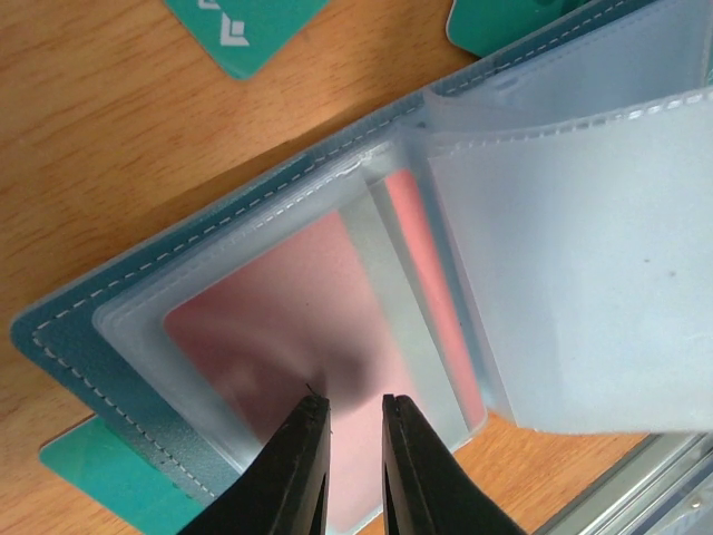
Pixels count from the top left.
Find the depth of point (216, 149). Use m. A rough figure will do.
approximately 0.08 metres

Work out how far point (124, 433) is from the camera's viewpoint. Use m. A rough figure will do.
approximately 0.09 metres

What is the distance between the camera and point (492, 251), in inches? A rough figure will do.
approximately 4 inches

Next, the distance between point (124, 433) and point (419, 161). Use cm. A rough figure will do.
approximately 8 centimetres

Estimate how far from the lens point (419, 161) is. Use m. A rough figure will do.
approximately 0.09 metres

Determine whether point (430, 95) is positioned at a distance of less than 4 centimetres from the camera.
no

